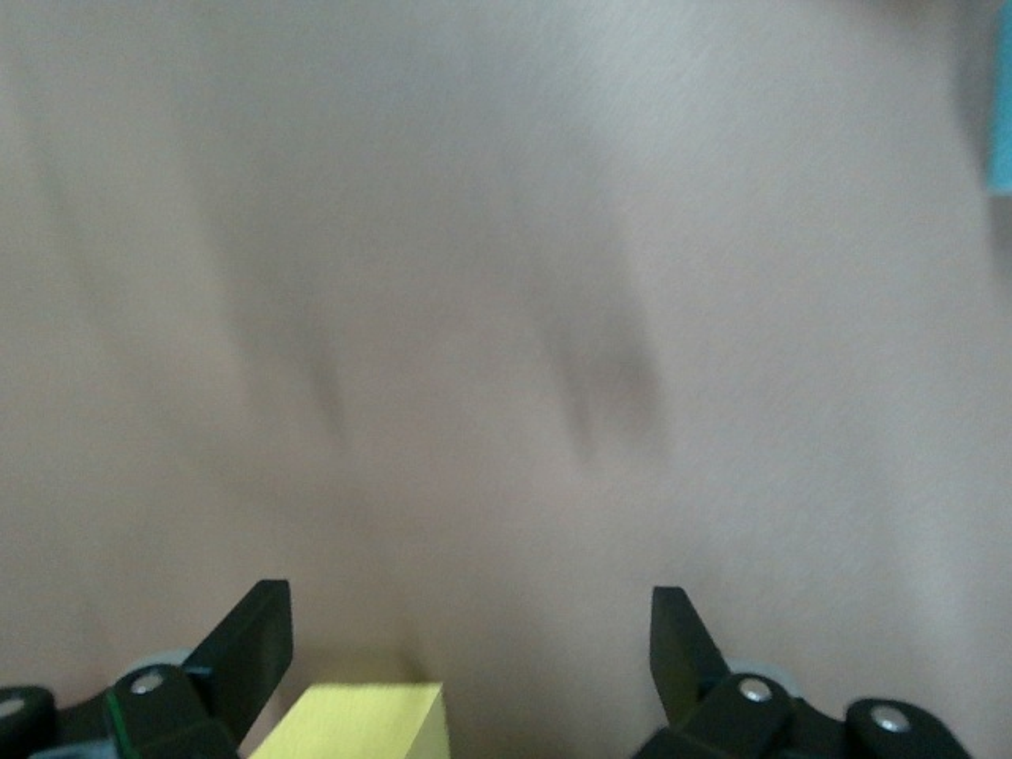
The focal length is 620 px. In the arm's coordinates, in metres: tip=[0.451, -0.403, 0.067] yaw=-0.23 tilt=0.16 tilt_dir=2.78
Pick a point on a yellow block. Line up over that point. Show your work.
Yellow block: at (339, 720)
Spot straight below the gripper: (515, 533)
Error right in the image ≈ -0.066 m
Error up in the image ≈ -0.069 m
Image right, in the arm's axes = (cos(yaw), sin(yaw)) = (cos(-0.23), sin(-0.23)) = (0.974, -0.228)
Image up, in the arm's axes = (-sin(yaw), cos(yaw)) = (0.228, 0.974)
Move = error right × image right + error up × image up = -0.066 × (0.974, -0.228) + (-0.069) × (0.228, 0.974) = (-0.080, -0.052) m
New position = tip + move = (0.451, -0.403) + (-0.080, -0.052) = (0.371, -0.455) m
Distance to move = √((-0.080)² + (-0.052)²) = 0.095 m
Lined up already (within 0.02 m)? 0.095 ≥ 0.02, so no
